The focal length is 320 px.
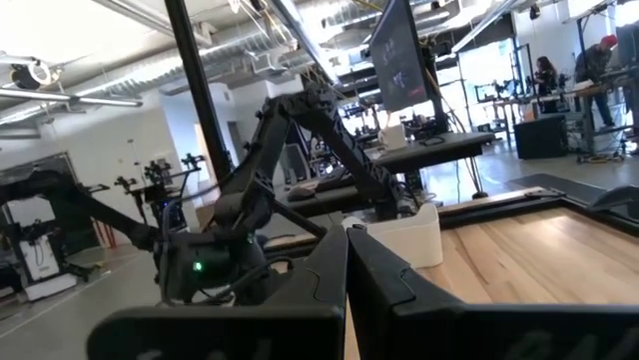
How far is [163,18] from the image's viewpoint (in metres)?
3.665

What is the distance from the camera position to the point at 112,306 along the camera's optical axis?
3073 millimetres

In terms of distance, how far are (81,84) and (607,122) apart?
6.932 metres

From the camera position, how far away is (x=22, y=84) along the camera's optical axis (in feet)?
13.449

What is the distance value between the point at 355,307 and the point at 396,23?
1.157 m

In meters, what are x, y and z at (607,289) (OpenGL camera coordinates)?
(0.366, -0.135, -0.403)

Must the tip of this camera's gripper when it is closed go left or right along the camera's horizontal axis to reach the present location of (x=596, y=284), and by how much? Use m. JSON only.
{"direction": "right", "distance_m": 0.354}

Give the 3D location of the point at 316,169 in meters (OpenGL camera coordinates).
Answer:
(-0.008, 0.170, -4.370)

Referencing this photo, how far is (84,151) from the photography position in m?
4.893

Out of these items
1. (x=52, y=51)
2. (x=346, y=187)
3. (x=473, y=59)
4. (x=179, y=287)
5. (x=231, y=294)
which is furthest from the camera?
(x=473, y=59)

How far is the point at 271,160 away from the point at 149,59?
4949mm

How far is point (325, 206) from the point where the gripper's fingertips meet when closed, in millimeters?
981

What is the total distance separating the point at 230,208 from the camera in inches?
16.95

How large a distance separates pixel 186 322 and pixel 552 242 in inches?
26.30

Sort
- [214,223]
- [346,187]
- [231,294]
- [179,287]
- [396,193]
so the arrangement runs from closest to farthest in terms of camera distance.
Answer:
1. [179,287]
2. [231,294]
3. [214,223]
4. [396,193]
5. [346,187]

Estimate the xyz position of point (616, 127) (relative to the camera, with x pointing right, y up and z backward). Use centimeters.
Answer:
(342.1, 62.3, -365.4)

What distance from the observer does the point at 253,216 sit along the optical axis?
42.8 cm

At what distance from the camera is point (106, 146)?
4.888 meters

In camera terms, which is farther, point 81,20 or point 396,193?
point 81,20

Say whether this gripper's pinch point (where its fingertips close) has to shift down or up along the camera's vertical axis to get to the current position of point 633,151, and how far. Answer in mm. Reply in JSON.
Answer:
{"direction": "up", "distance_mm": 344}

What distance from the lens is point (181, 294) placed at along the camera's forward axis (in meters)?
0.357

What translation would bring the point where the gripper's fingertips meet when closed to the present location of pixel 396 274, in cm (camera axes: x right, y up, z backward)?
(0.7, -0.2, 3.9)

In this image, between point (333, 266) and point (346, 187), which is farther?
point (346, 187)

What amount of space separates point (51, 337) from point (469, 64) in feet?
19.324

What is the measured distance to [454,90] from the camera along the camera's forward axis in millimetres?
4906

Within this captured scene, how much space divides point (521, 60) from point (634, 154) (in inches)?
80.14

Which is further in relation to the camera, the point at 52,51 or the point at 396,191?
the point at 52,51
